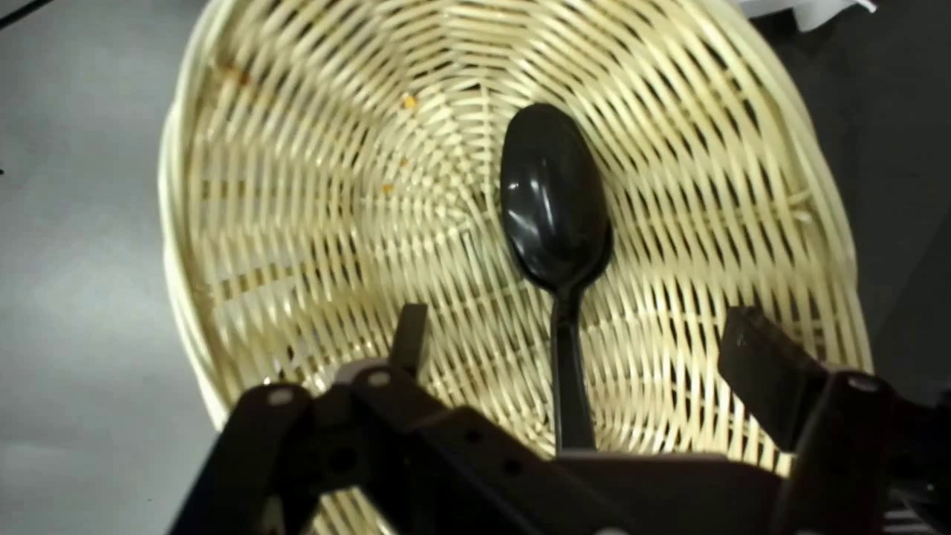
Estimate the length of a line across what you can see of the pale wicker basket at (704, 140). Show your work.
Physical size ~ 16.8 cm
Edge pixels: (165, 236), (850, 236)
Apparent size = 850 - 165 = 685 px
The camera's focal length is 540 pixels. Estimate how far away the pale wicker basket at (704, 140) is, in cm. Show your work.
Depth = focal length * physical size / apparent size = 540 * 16.8 / 685 = 13.2 cm
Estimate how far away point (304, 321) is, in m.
0.18
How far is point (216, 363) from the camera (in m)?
0.15
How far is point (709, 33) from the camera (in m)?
0.13
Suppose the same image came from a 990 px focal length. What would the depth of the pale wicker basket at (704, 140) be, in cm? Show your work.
Depth = focal length * physical size / apparent size = 990 * 16.8 / 685 = 24.3 cm
